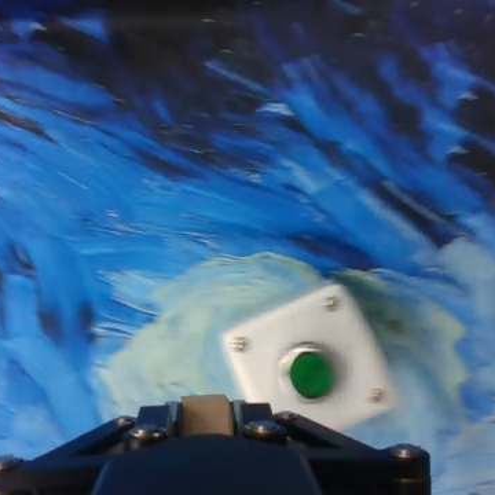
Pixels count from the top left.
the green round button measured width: 21 mm.
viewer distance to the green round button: 303 mm.
